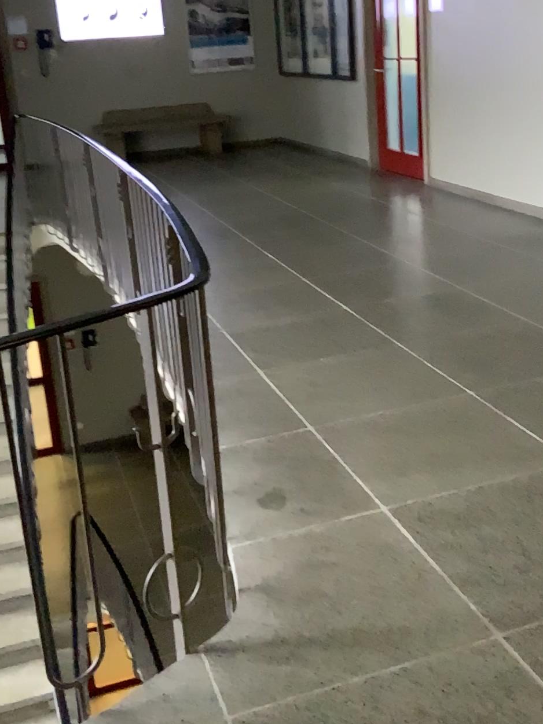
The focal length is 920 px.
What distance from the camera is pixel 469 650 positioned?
7.40ft

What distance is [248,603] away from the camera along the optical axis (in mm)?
2514

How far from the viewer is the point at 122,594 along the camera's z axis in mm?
2209

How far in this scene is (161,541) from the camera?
2330mm

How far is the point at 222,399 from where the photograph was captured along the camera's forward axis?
152 inches

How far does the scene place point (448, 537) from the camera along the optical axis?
2727mm

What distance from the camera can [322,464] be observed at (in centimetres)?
325

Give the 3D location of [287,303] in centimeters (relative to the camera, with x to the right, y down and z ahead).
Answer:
(9, -32, 498)

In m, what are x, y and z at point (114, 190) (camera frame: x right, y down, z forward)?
(-0.82, -0.89, 4.74)

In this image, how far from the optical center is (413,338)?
171 inches

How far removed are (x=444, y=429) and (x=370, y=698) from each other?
1430 mm

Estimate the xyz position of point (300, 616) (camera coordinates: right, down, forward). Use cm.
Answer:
(8, 65, 244)

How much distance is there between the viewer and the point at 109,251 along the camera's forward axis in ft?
14.7

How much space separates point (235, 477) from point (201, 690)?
1068 mm
